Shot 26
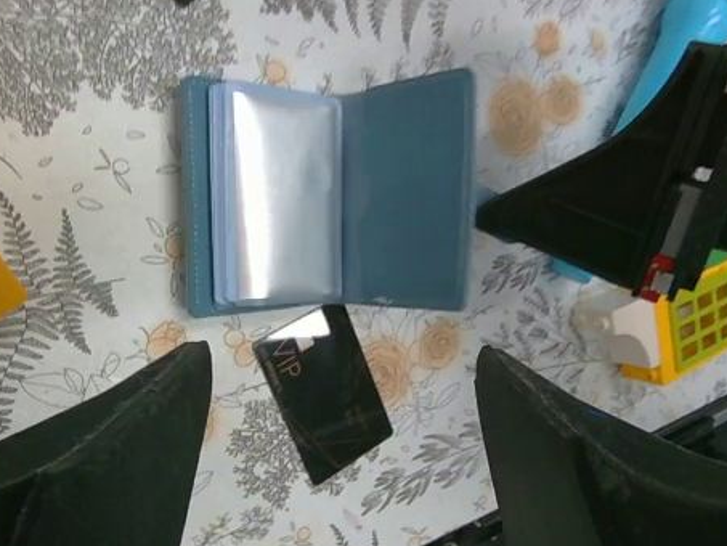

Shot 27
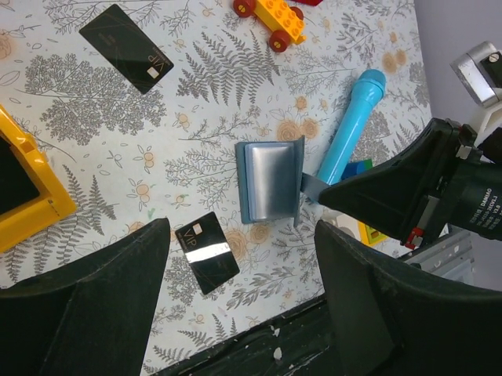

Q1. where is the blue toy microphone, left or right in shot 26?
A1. right

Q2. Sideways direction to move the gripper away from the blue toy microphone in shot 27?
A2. left

